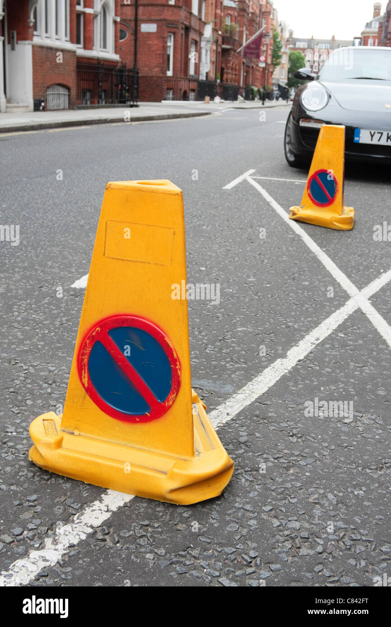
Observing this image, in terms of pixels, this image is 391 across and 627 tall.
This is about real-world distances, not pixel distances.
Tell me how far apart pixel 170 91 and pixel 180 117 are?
18241 mm

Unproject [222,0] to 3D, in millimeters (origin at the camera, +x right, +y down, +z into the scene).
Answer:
(2618, -30520, 62562)

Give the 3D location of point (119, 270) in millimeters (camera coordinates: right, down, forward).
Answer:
(-258, -145, 2180)

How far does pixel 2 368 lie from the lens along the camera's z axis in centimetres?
300

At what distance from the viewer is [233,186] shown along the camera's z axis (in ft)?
27.0

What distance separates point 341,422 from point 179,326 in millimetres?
925

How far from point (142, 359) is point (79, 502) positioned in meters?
0.51

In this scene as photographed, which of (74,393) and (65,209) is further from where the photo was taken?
(65,209)

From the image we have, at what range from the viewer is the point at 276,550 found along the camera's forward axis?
1.90 metres

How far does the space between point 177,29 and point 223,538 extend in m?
43.9

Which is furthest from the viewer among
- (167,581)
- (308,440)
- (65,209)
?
(65,209)

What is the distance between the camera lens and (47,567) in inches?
70.3

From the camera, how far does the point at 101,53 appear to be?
92.6 ft

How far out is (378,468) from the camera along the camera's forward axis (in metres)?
2.33

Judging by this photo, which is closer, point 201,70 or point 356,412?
point 356,412

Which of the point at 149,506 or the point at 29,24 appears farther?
the point at 29,24

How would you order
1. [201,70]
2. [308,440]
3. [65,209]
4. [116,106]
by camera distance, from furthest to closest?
[201,70]
[116,106]
[65,209]
[308,440]

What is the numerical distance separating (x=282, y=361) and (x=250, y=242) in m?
2.47

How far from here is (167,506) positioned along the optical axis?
6.91ft

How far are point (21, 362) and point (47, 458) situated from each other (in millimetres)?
958

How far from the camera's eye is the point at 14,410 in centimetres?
262

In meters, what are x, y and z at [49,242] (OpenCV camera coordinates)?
(-1.20, -0.59, 5.27)

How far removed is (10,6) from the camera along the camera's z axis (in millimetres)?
19891
